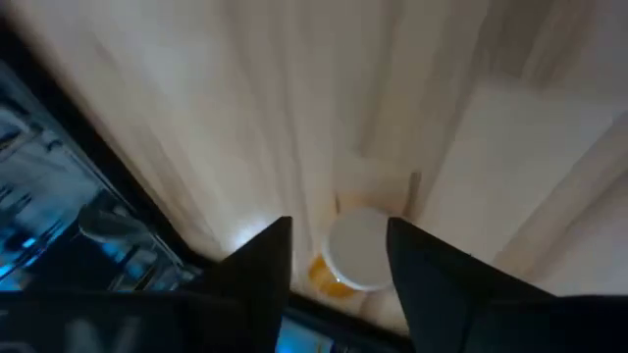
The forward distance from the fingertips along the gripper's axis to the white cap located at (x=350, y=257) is 0.037m.
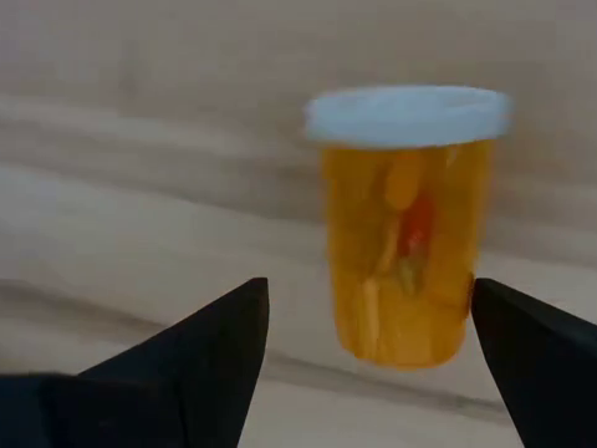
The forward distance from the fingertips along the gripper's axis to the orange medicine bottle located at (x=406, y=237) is 0.005m.
